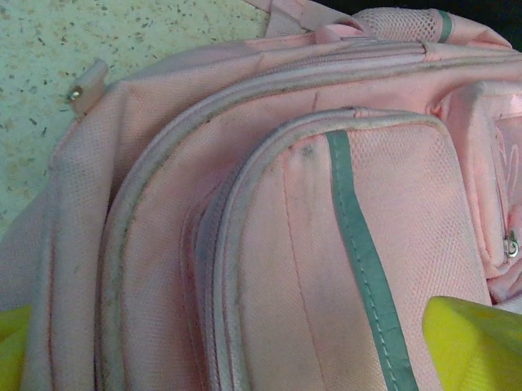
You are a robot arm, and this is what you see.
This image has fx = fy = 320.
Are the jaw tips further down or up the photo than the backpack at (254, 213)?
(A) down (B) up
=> (A) down
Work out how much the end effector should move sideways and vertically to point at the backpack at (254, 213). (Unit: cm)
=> 0.4 centimeters to the left, then 1.9 centimeters up
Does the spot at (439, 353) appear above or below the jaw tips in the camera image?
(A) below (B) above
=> (A) below
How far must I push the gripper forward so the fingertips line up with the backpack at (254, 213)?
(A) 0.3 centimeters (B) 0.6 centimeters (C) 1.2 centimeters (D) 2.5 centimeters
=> (D) 2.5 centimeters
